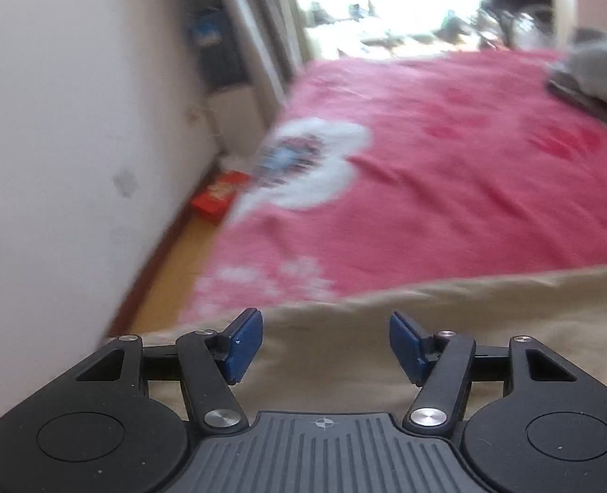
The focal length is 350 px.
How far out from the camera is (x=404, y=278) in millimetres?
244

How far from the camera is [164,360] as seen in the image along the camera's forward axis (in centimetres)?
9.1

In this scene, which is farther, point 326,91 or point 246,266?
point 326,91

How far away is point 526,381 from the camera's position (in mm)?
65

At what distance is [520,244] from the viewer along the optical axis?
228 millimetres

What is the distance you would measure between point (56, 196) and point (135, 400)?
38.26 inches

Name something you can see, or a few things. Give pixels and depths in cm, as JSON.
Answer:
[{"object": "pink floral bedspread", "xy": [488, 181], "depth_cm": 29.0}, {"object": "red box", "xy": [220, 197], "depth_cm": 129.8}, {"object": "white wall", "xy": [60, 92], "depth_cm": 74.5}]

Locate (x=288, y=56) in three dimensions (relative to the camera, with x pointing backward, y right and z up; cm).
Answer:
(-146.4, -8.3, 89.8)

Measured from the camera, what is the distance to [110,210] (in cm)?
96.5

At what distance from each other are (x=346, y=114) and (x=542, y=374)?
1.535ft

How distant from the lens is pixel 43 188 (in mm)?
727

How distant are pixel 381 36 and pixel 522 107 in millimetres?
2241

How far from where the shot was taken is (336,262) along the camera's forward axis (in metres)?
0.28

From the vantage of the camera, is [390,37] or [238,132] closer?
[238,132]

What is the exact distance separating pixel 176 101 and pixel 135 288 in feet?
2.51

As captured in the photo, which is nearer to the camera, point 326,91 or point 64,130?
point 326,91

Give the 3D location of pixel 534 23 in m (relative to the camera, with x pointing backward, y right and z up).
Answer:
(-1.348, 1.312, 1.286)

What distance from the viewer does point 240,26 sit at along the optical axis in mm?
1236
